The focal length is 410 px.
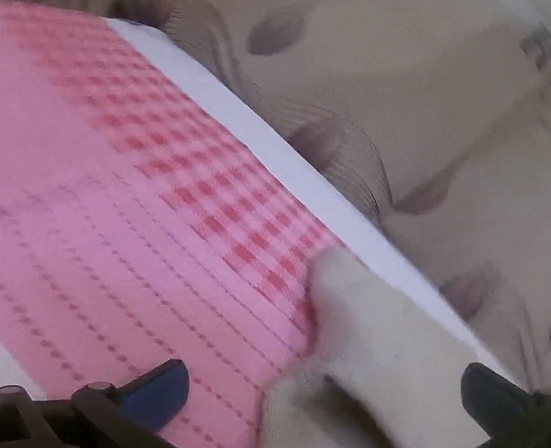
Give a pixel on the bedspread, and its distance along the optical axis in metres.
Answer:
(83,174), 0.209 metres

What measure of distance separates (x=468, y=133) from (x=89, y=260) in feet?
1.292

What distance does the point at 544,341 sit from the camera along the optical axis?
43.2 cm

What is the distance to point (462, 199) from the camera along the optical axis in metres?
0.417

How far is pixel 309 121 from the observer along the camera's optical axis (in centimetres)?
47.6

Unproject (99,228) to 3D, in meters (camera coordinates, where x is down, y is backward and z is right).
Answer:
(0.001, -0.190, -0.086)

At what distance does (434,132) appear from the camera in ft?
1.396

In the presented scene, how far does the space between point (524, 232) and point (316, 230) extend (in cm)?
24.9

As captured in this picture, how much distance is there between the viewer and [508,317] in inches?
17.44

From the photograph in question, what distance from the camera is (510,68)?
0.374 m

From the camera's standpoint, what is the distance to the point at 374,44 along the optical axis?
0.425 m

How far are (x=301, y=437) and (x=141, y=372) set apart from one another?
7.5 cm

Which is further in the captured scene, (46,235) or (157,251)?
(157,251)

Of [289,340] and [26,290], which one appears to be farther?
[289,340]

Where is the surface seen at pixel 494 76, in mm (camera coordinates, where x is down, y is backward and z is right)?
(-166, -384, 230)

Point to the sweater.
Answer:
(371, 340)

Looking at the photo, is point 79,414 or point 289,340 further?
point 289,340

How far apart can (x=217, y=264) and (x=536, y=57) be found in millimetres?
396

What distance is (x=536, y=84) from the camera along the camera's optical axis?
0.366 m
